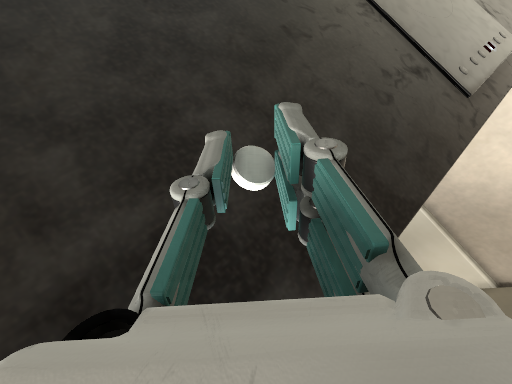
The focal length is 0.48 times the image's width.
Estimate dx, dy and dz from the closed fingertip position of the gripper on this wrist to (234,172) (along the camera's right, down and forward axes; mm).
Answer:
(-11, 5, 13)

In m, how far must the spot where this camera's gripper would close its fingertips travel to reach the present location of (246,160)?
0.017

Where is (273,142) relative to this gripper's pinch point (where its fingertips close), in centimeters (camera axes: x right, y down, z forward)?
(1.7, -3.1, 11.3)

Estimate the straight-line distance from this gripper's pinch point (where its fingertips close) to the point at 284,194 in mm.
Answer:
26

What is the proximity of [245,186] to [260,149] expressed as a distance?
0.96 inches

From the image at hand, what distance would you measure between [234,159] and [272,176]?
2.4 cm

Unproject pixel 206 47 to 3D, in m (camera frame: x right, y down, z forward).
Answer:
(-0.051, -0.149, 0.265)

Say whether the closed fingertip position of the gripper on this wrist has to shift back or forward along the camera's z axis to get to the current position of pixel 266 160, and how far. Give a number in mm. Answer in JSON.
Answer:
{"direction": "forward", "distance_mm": 20}

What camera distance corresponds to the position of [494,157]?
817mm

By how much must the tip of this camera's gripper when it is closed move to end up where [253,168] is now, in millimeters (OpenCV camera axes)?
(-1, 3, 15)

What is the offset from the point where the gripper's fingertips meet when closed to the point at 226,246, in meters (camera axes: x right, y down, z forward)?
(-0.021, 0.057, 0.063)

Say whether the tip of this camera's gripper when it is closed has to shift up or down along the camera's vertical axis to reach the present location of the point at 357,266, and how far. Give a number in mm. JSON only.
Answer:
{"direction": "down", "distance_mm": 34}

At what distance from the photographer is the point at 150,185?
0.193 metres

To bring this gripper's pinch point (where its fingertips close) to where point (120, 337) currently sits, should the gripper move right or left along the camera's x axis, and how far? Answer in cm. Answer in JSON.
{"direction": "left", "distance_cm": 2.0}

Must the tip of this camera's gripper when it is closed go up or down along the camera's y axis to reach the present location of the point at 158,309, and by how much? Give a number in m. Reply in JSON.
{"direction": "down", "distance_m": 0.037}

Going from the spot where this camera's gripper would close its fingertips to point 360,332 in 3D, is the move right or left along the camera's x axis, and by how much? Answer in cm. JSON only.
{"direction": "right", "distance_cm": 1.6}

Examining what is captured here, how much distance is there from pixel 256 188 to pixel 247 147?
25mm

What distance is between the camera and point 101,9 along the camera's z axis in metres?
0.245

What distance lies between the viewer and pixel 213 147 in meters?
0.121

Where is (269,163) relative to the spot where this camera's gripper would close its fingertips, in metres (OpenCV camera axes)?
(0.009, 0.000, 0.020)
